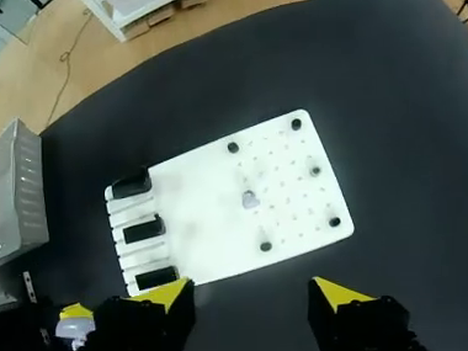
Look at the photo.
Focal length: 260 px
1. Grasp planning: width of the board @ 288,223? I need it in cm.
16.0 cm.
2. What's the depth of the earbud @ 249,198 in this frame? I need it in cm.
26.8 cm.
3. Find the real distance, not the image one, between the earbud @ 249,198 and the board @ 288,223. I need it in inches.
2.1 in.
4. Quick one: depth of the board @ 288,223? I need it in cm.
28.7 cm.
